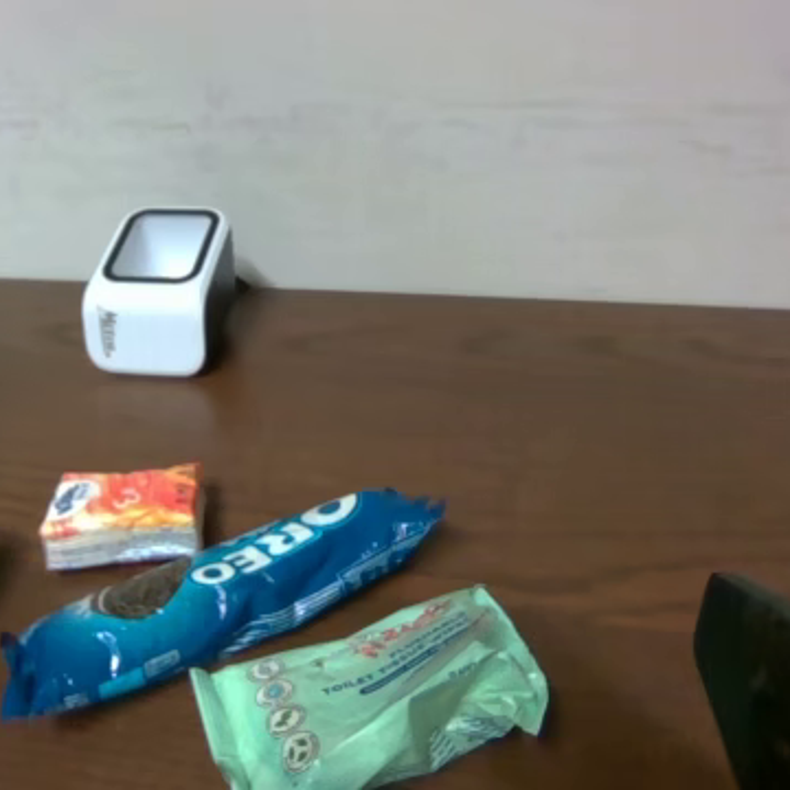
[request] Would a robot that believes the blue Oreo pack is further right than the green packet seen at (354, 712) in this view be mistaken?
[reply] yes
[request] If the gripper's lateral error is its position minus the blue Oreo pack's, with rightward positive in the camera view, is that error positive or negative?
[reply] positive
